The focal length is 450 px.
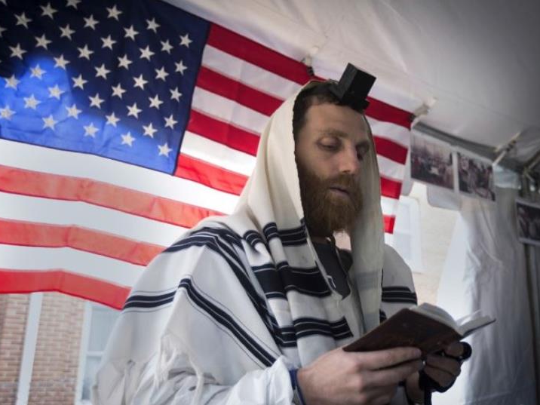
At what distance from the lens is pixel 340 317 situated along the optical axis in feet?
4.54

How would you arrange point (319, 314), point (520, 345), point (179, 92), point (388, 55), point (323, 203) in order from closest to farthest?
point (319, 314)
point (323, 203)
point (179, 92)
point (388, 55)
point (520, 345)

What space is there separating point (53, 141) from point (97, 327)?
99 centimetres

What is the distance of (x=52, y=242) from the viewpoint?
1.83 metres

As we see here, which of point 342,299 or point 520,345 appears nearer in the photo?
point 342,299

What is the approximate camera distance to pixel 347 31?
2484mm

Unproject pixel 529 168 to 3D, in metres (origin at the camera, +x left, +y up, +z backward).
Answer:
(-2.04, 0.27, -3.60)

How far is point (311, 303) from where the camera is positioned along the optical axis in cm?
132

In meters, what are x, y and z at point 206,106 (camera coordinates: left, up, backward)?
(0.32, 0.48, -2.25)

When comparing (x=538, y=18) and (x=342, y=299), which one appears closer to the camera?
(x=342, y=299)

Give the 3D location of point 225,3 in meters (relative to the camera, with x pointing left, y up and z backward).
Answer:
(0.22, 0.99, -2.26)

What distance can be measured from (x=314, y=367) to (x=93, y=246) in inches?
48.6

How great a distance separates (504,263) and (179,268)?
108 inches

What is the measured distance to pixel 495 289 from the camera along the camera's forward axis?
10.3 ft

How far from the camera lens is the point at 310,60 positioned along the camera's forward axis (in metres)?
2.59

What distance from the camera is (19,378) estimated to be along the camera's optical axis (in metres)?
2.12

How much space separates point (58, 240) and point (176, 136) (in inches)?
27.3

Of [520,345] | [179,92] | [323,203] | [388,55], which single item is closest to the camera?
[323,203]

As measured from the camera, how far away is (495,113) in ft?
10.2

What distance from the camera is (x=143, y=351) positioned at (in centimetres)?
117

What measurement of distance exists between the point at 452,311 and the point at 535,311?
0.76 m

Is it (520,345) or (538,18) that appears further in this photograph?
(520,345)

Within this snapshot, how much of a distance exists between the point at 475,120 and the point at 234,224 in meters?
2.39
